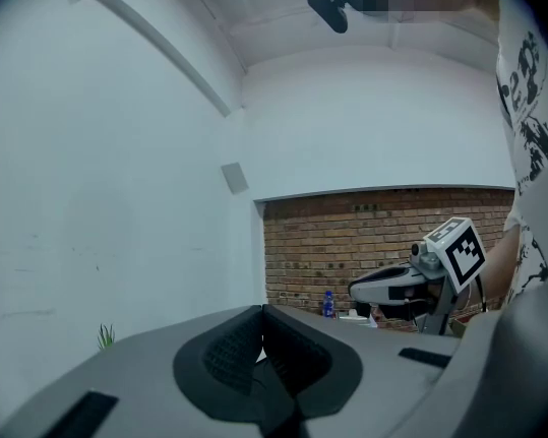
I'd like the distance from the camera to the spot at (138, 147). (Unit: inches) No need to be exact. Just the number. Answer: 20
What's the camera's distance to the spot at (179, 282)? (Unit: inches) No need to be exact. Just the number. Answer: 27
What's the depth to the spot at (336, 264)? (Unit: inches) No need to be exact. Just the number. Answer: 46
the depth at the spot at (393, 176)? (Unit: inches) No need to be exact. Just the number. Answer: 39
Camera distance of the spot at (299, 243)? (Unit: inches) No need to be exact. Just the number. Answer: 50
